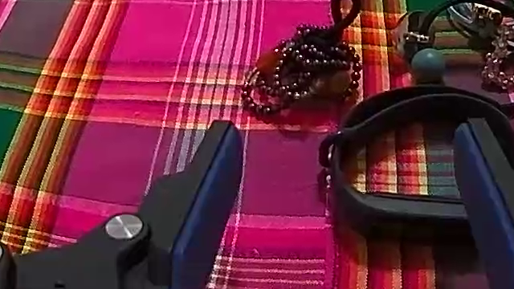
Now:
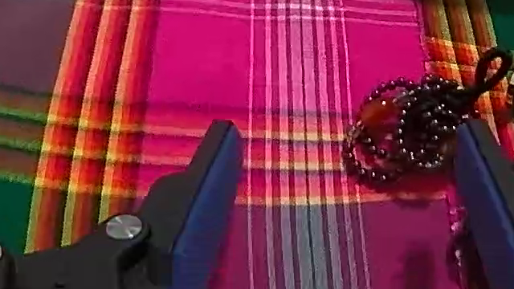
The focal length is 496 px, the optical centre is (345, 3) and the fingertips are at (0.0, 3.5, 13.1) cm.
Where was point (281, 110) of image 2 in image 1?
[201, 63]
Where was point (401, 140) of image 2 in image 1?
[281, 78]
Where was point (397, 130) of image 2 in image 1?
[279, 70]
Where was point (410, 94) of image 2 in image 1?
[291, 42]
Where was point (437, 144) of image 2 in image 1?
[309, 79]
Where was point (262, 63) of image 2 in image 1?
[194, 33]
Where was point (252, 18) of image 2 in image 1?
[194, 3]
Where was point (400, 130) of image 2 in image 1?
[280, 70]
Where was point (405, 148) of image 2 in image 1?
[283, 84]
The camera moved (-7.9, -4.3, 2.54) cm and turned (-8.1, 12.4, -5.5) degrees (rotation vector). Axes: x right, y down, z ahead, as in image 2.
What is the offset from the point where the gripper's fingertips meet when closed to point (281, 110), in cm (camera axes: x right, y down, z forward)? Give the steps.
In image 1: (201, 63)
Lens distortion: small
With the camera's turn undone = (201, 63) rotated by (8.1, -12.4, 5.5) degrees = (74, -26)
Parallax in x = 74 - 281 = -207 px
Pixels from centre = 74 - 345 = -271 px
Depth = (focal length · move right - pixels from centre · move ahead) / parallax = (496 · (-7.9) - (-271) · 2.54) / (-207) = (-3918.4 - (-688.34)) / (-207) = -3230.06 / (-207) = 15.6 cm
Right of the camera = (x - centre x) · depth / focal length = (281 - 345) · 15.6 / 496 = -2.0 cm
Down from the camera = (y - centre y) · depth / focal length = (110 - 3) · 15.6 / 496 = 3.4 cm
From the fingertips = (right, down, depth) - fingertips = (-2.0, 3.4, 15.6) - (0.0, 3.5, 13.1) = (-2.0, -0.1, 2.5) cm
Is that point where the fingertips would close? no
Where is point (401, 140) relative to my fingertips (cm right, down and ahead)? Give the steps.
In image 1: (281, 78)
Lens distortion: small
With the camera's turn undone = (281, 78) rotated by (8.1, -12.4, 5.5) degrees = (164, -3)
Parallax in x = 164 - 401 = -237 px
Pixels from centre = 164 - 345 = -181 px
Depth = (focal length · move right - pixels from centre · move ahead) / parallax = (496 · (-7.9) - (-181) · 2.54) / (-237) = (-3918.4 - (-459.74)) / (-237) = -3458.66 / (-237) = 14.6 cm
Right of the camera ≈ 1.7 cm
Down from the camera ≈ 4.2 cm
From the fingertips = (right, down, depth) - fingertips = (1.7, 4.2, 14.6) - (0.0, 3.5, 13.1) = (1.7, 0.7, 1.5) cm
Is that point where the fingertips would close? maybe
